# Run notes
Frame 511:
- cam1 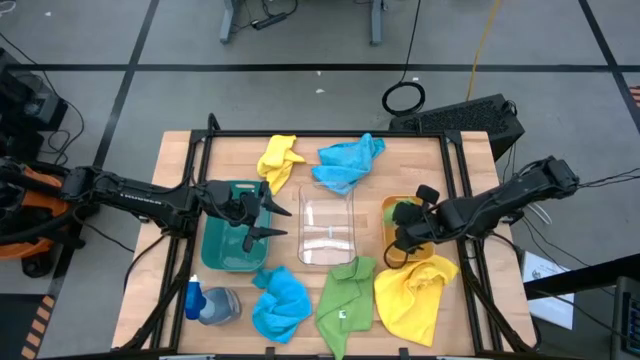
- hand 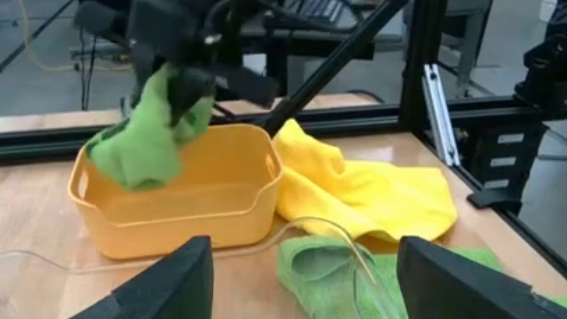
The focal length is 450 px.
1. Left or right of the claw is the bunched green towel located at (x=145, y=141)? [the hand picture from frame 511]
left
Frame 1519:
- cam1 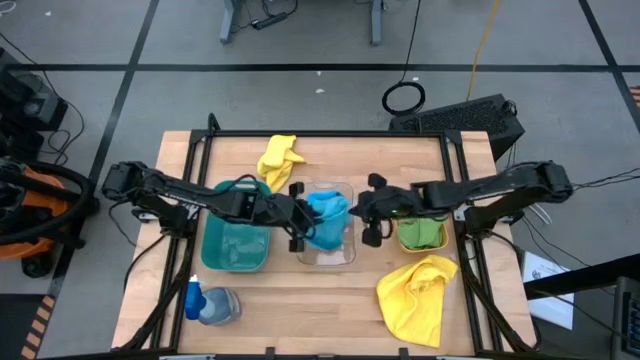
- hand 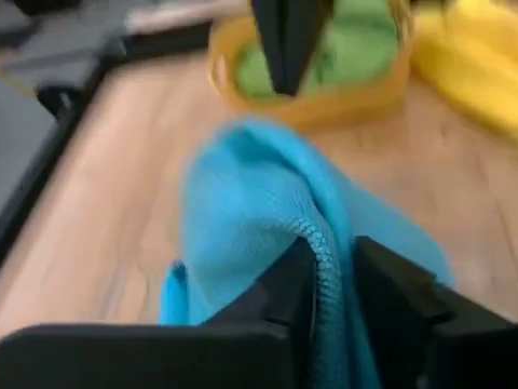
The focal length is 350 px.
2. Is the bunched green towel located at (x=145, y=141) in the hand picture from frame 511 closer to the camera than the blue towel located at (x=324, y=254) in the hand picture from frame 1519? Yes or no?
No
